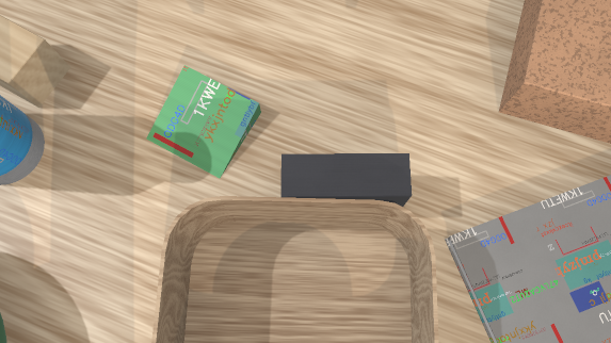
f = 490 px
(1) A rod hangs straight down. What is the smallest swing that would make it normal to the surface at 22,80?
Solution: 90°
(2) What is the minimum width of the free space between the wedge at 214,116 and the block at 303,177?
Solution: 36 millimetres
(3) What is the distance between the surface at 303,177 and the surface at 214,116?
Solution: 84 millimetres
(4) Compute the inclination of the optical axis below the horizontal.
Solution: 72°
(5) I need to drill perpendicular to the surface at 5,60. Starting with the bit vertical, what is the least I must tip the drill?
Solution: 0°
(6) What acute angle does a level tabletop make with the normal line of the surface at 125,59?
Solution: 90°
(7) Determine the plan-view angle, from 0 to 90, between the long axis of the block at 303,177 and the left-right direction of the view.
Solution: 0°
